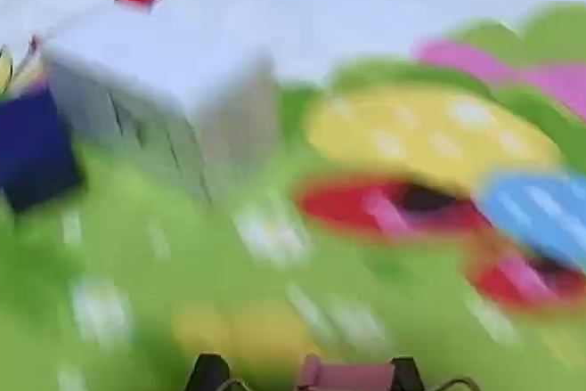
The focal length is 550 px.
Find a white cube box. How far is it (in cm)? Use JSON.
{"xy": [158, 85], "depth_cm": 14.4}
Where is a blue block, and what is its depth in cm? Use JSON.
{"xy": [29, 141], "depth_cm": 16.2}
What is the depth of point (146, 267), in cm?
15.5
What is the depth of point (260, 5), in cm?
25.1
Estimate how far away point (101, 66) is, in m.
0.152
